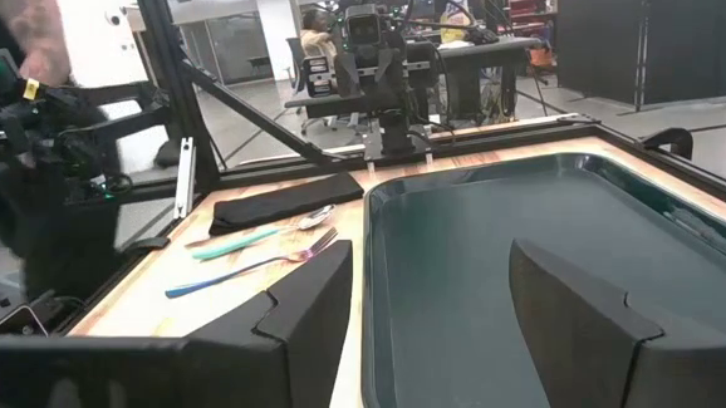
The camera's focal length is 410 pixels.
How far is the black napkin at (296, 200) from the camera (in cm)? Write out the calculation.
Actual size ≈ 22.0 cm
Edge pixels: (213, 220), (358, 186)
Apparent size = sqrt((358 - 213)^2 + (220 - 186)^2) = 149 px
Distance from the camera = focal length * actual size / apparent size = 410 * 22.0 / 149 = 60.5 cm
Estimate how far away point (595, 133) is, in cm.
74.8
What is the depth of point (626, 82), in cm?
321.9
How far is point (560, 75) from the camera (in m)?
4.048
